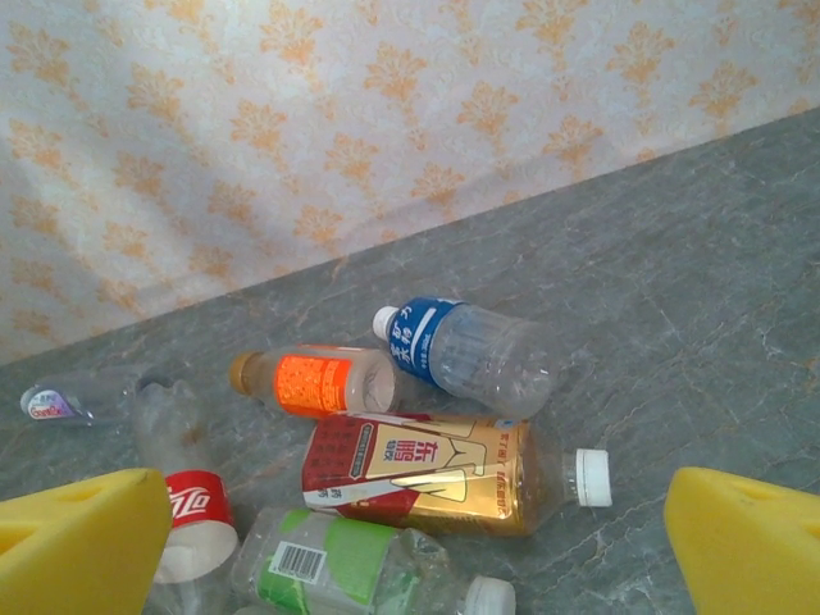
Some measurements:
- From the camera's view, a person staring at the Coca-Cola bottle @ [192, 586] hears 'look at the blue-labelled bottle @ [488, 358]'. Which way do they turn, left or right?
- right
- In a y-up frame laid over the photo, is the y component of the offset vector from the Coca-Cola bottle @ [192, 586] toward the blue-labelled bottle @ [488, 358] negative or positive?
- positive
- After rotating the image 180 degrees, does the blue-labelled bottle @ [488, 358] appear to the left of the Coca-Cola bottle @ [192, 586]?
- yes
